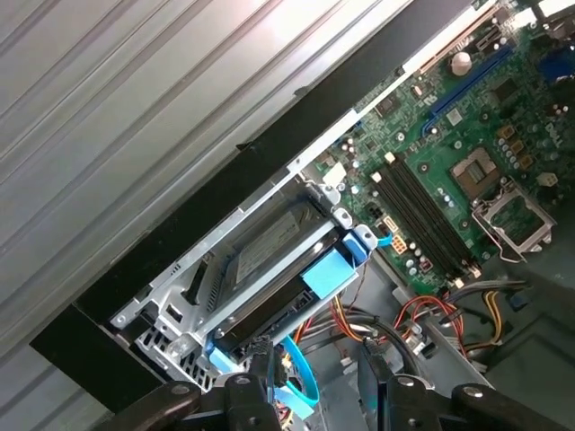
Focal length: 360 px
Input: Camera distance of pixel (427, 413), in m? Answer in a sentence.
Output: Pixel (427, 413) is at a depth of 0.087 metres.
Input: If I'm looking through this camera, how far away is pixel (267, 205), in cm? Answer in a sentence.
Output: In this image, the depth of pixel (267, 205) is roughly 36.0 centimetres.
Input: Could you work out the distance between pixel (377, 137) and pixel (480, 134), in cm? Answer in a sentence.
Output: The segment joining pixel (377, 137) and pixel (480, 134) has a length of 10.4 centimetres.
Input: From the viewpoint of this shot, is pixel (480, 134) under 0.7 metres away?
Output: Yes
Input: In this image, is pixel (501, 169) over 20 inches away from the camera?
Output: No
